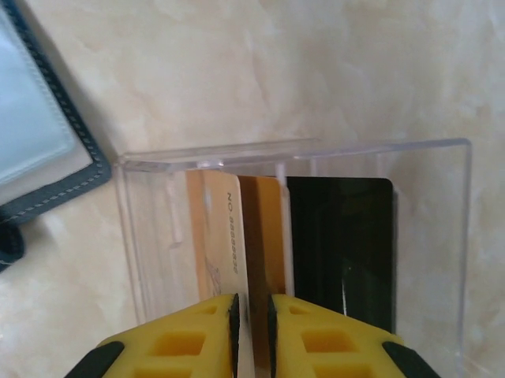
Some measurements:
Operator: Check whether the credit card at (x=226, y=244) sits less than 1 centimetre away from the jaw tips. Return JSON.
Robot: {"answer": false}
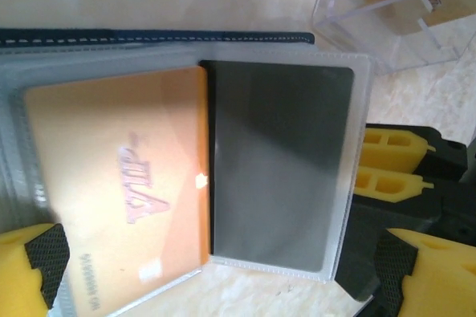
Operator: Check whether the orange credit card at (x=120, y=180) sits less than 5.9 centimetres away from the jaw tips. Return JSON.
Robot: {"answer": true}
